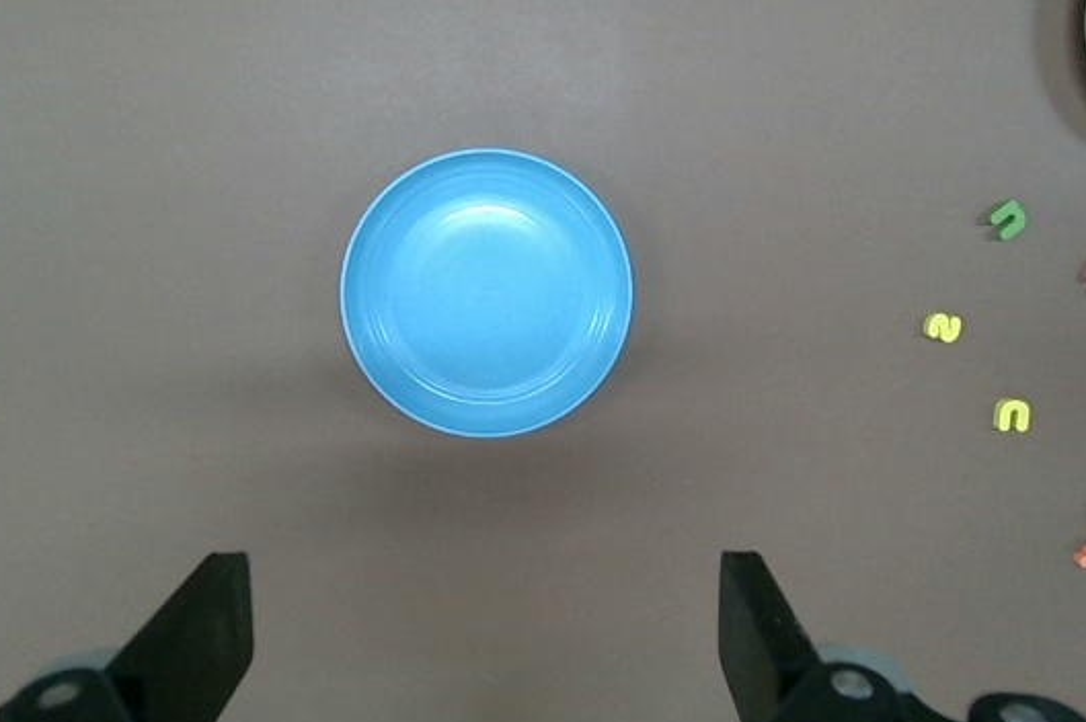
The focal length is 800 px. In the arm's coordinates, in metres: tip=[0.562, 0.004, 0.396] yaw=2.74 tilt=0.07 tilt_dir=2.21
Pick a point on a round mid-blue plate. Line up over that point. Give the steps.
Round mid-blue plate: at (487, 271)
Where the gripper would land: (488, 288)
Error right in the image ≈ -0.001 m
Error up in the image ≈ 0.012 m
Image right, in the arm's axes = (cos(yaw), sin(yaw)) = (cos(2.74), sin(2.74)) = (-0.920, 0.391)
Image up, in the arm's axes = (-sin(yaw), cos(yaw)) = (-0.391, -0.920)
Move = error right · image right + error up · image up = -0.001 · (-0.920, 0.391) + 0.012 · (-0.391, -0.920) = (-0.004, -0.011) m
Target = tip + move = (0.562, 0.004) + (-0.004, -0.011) = (0.558, -0.007) m
Distance to move = √((-0.004)² + (-0.011)²) = 0.012 m
Lined up before the move (within 0.02 m)? 0.012 < 0.02, so yes
